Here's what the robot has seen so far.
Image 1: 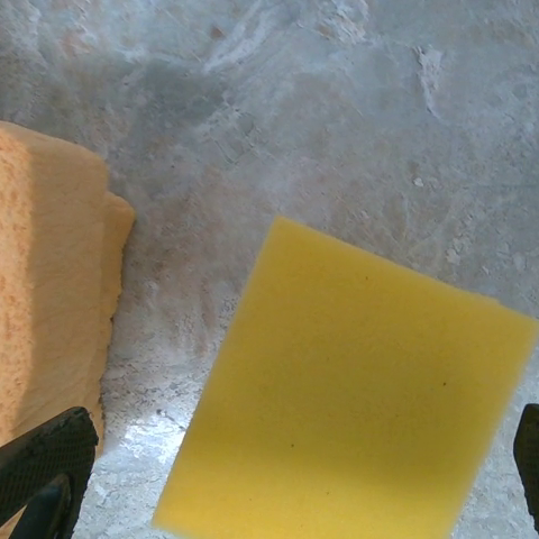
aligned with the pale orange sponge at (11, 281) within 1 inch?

no

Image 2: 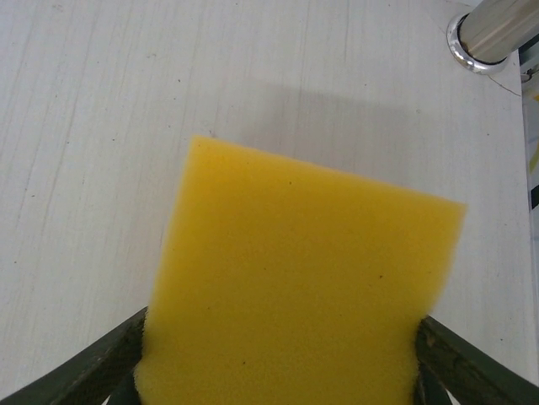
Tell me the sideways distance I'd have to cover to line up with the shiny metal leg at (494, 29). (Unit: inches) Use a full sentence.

To line the gripper up with the shiny metal leg at (494, 29), it needs to move 3.4 inches right.

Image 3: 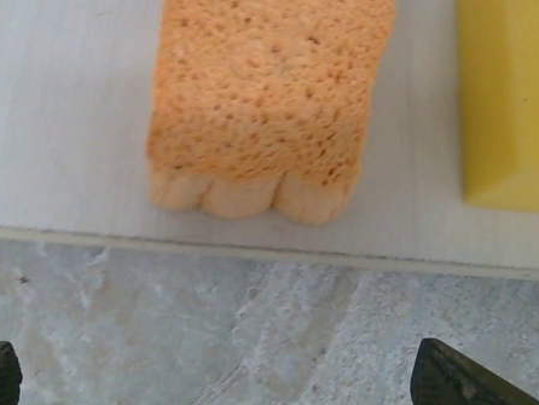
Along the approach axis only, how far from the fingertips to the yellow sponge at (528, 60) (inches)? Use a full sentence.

Ignoring sideways offset, the yellow sponge at (528, 60) is ahead of the fingertips along the tool axis by 2.6 inches.

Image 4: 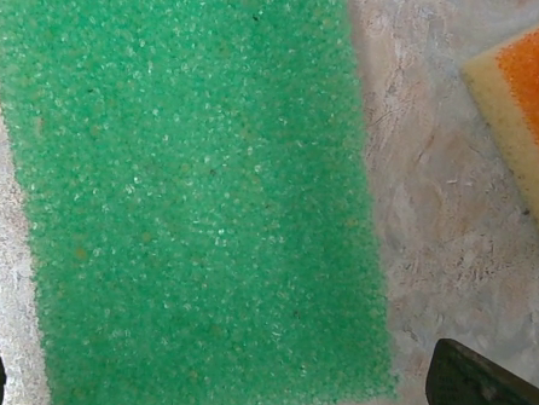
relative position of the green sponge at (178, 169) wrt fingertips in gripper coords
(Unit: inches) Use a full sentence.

Expressed in the hand's own frame, the displacement to the green sponge at (178, 169) is 0.4 inches left, 0.9 inches up and 1.8 inches forward.

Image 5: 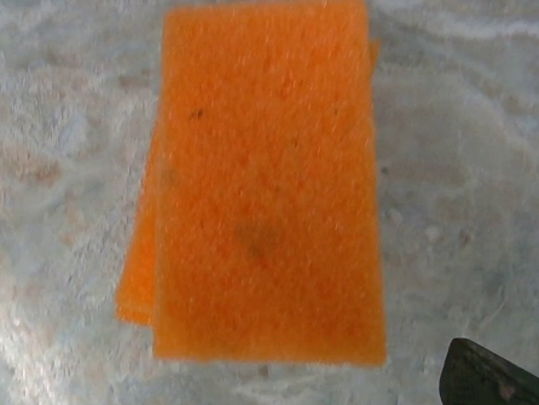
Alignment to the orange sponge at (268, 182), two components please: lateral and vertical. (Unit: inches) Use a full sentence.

To line the gripper up with the orange sponge at (268, 182), it should move 0.6 inches right and 0.5 inches up.

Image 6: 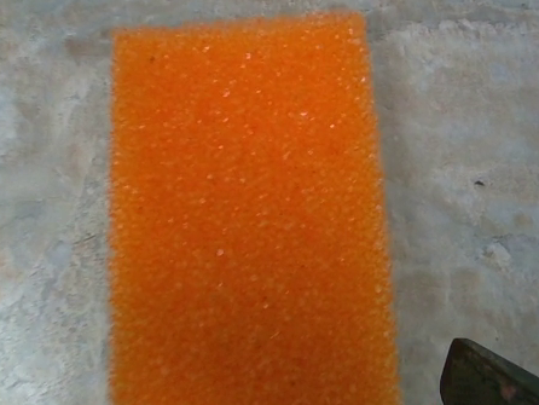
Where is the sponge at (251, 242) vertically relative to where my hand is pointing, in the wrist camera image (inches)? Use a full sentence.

In the tool frame, the up-or-down offset from the tool line to the sponge at (251, 242) is 0.5 inches up.

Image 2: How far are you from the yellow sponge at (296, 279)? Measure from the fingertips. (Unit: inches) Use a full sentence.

From the end effector fingertips to the yellow sponge at (296, 279) it is 0.9 inches.

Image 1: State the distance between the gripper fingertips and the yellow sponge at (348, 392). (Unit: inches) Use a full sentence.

From the end effector fingertips to the yellow sponge at (348, 392) it is 0.6 inches.

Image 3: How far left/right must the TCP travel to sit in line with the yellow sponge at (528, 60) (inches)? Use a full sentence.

Compared with the fingertips, the yellow sponge at (528, 60) sits off to the side by 3.5 inches right.

